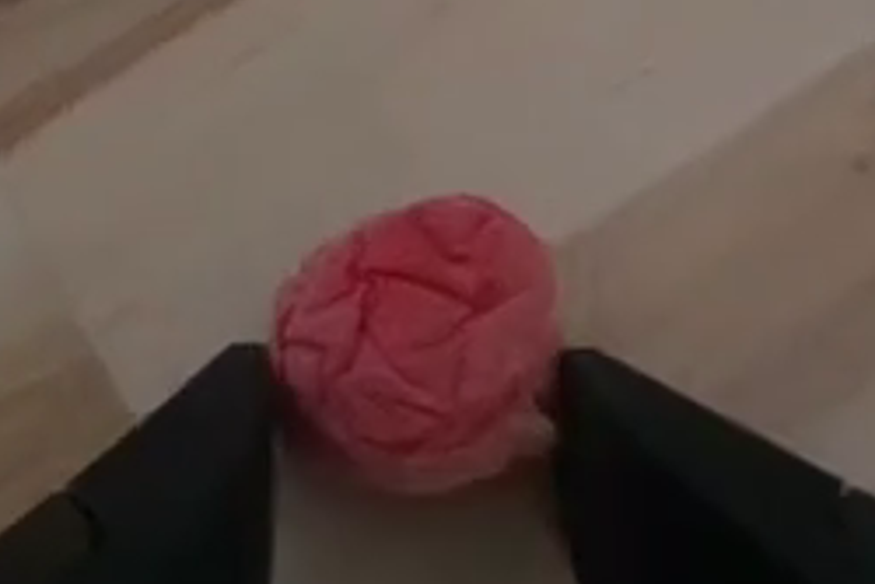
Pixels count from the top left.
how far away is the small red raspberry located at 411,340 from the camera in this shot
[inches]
approx. 4.0 in
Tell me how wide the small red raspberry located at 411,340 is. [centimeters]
approx. 2.6 cm
